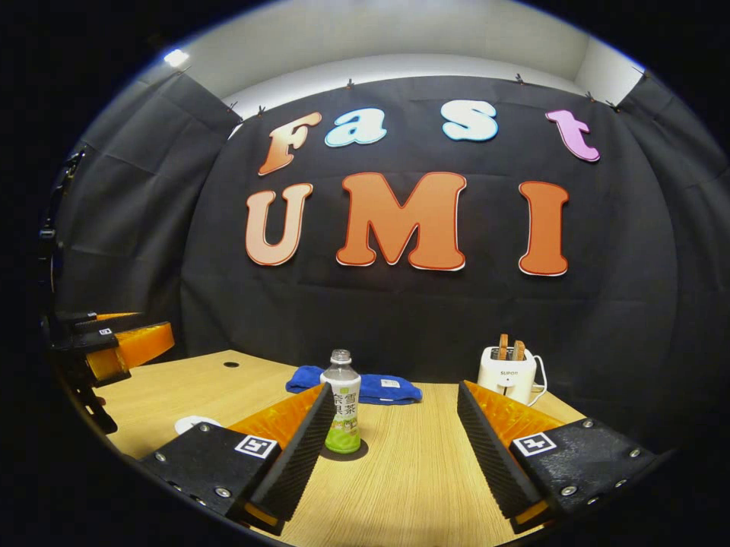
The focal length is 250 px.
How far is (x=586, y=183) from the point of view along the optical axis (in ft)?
1.348

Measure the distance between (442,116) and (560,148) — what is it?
1.275 ft

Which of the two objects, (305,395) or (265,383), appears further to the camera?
(265,383)

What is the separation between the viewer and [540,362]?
43.4cm

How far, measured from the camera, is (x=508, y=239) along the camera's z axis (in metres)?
0.484

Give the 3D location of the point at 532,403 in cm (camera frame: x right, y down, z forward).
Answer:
(34.4, 31.3, 34.8)

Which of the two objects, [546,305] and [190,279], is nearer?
[546,305]

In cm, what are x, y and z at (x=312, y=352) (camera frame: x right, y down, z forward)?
(-14.9, 24.5, 63.1)

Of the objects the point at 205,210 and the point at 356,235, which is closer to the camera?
the point at 356,235

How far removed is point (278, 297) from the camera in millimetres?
664

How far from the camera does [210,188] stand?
0.848 metres

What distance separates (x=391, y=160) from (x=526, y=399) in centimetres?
72.0

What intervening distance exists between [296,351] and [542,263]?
0.698 m

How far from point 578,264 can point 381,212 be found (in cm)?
52.2

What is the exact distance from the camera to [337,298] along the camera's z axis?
1.998 feet

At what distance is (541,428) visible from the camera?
63 millimetres

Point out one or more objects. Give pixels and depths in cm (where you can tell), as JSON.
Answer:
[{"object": "clear plastic water bottle", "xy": [343, 412]}, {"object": "white toaster", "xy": [508, 374], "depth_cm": 31.4}, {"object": "dark round coaster", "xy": [345, 453], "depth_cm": 26.4}, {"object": "folded blue cloth", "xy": [380, 387], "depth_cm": 49.0}]

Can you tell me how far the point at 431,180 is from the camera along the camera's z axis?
0.558 meters
